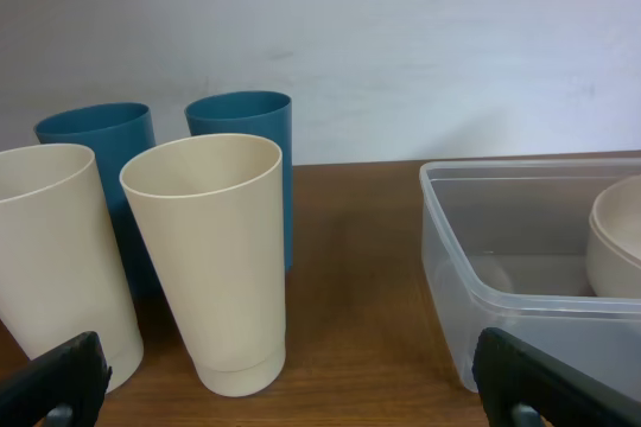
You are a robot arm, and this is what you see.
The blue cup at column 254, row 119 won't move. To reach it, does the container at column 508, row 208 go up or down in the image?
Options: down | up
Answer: up
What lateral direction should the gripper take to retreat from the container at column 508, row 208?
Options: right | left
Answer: left
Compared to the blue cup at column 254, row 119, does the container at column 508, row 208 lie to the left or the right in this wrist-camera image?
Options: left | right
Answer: right
